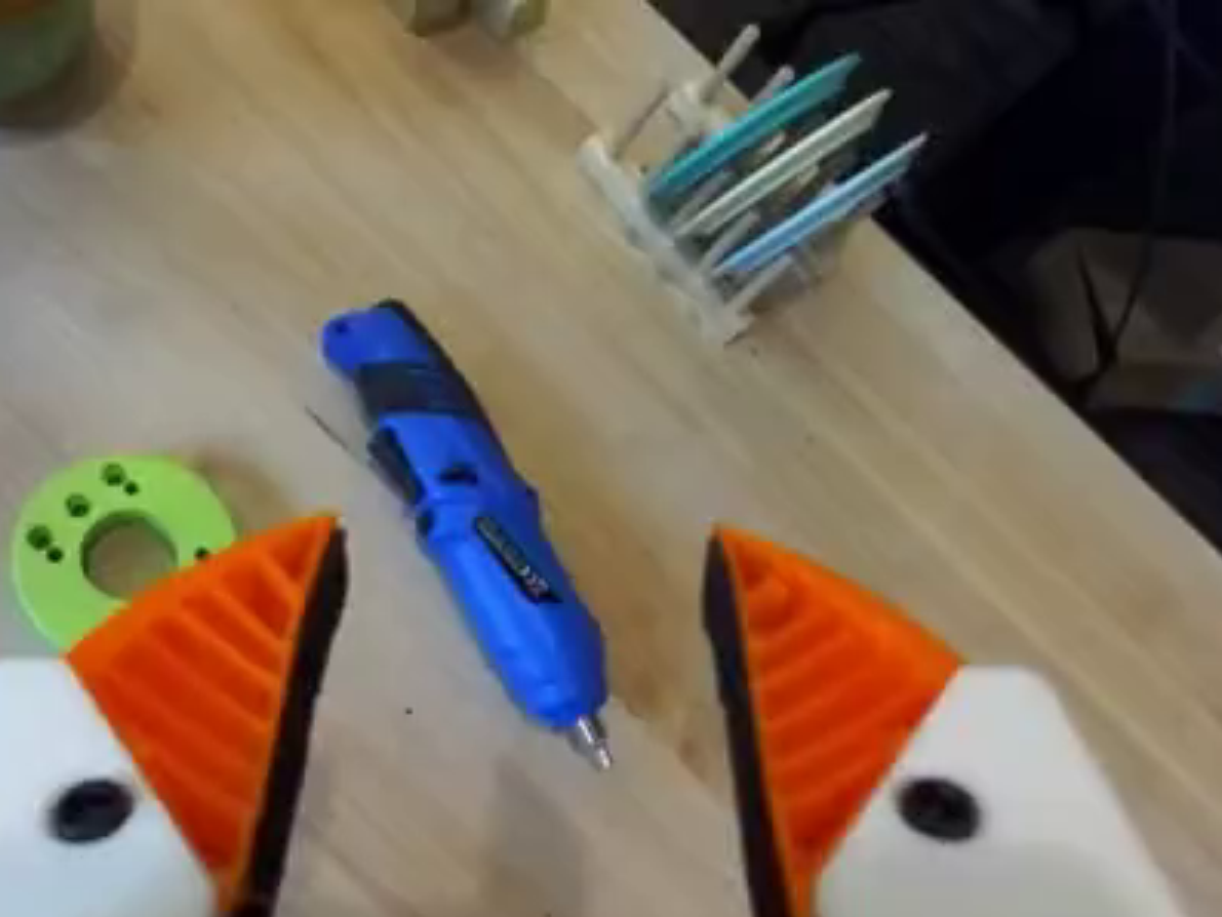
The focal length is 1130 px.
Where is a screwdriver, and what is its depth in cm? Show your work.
Position in the image: (472, 555)
Edge pixels: (355, 307), (606, 742)
Apparent span = √((606 − 355)² + (742 − 307)²) = 502 px
Actual span ≈ 21.9 cm
Depth = focal length × actual span / apparent span = 1130 × 21.9 / 502 = 49.3 cm
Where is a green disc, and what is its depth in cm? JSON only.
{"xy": [115, 546], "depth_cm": 47.0}
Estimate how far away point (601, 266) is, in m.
0.575
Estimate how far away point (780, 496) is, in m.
0.568
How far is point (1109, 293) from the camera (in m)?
1.664
